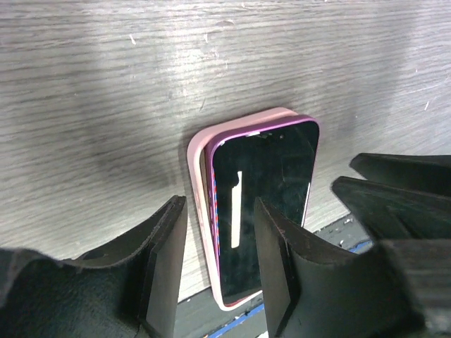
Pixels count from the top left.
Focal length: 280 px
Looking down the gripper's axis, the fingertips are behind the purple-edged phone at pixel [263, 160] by 2.1 cm.
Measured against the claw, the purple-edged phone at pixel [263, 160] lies right.
